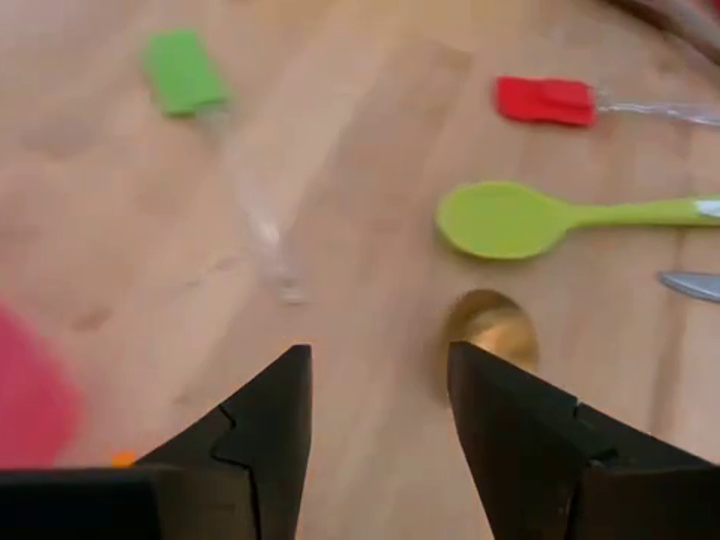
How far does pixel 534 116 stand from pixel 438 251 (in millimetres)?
111

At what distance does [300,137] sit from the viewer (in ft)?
0.844

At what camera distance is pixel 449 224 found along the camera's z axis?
0.241 m

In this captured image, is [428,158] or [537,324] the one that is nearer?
[537,324]

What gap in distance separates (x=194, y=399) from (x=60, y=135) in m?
0.150

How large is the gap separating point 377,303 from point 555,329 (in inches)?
3.41

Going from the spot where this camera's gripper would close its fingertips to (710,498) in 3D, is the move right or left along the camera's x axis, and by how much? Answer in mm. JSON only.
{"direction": "right", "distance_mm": 26}

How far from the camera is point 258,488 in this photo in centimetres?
6.0

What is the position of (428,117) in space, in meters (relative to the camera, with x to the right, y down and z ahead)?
(0.038, -0.086, 0.278)

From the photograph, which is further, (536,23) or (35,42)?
(536,23)

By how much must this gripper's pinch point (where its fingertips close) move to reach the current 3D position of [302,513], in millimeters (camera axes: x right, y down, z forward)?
(-26, 73, 73)

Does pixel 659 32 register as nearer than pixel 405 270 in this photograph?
No

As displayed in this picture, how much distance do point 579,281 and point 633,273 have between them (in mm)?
32

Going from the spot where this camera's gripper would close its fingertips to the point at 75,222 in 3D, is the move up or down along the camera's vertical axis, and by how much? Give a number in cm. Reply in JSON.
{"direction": "up", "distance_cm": 4.2}

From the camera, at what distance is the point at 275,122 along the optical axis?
0.258 metres

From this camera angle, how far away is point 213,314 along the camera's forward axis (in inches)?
8.23

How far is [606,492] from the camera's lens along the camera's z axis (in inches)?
2.19

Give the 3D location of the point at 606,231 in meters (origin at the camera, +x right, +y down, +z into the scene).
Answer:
(0.131, -0.020, 0.266)

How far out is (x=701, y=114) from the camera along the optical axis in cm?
31.8

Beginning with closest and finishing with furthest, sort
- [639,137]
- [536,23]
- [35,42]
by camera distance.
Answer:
[35,42] → [639,137] → [536,23]

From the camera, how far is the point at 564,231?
0.810ft

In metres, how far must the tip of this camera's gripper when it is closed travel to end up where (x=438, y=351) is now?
0.116

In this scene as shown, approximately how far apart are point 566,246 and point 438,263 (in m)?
0.071

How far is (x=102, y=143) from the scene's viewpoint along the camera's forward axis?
0.235 m

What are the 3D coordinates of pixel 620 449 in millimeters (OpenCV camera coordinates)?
(33, 23, 62)

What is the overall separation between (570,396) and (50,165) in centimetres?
24.5

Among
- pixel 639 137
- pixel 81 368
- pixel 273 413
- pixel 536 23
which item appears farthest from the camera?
pixel 536 23
